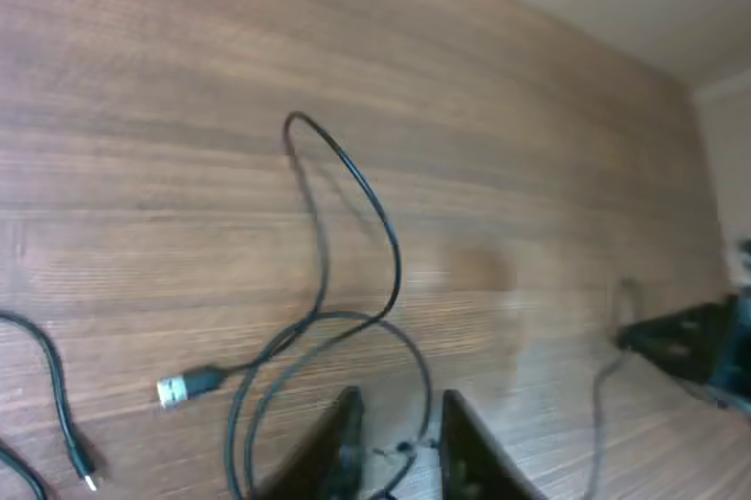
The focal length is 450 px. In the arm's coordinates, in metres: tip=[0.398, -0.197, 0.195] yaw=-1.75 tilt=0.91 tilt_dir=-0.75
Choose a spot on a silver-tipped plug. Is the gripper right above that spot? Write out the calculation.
Silver-tipped plug: at (180, 389)
Where the gripper would land: (202, 386)
Offset right in the image ~ -0.011 m
Offset up in the image ~ -0.001 m
Image right, in the arm's axes = (cos(yaw), sin(yaw)) = (cos(-1.75), sin(-1.75)) = (-0.178, -0.984)
Image up, in the arm's axes = (-sin(yaw), cos(yaw)) = (0.984, -0.178)
Move = offset right * image right + offset up * image up = -0.011 * (-0.178, -0.984) + (-0.001) * (0.984, -0.178) = (0.001, 0.011) m
Target = tip + move = (0.398, -0.197) + (0.001, 0.011) = (0.399, -0.186) m
Distance to move = sqrt(0.001**2 + 0.011**2) = 0.011 m
Lined up (within 0.02 m)? 0.011 < 0.02, so yes
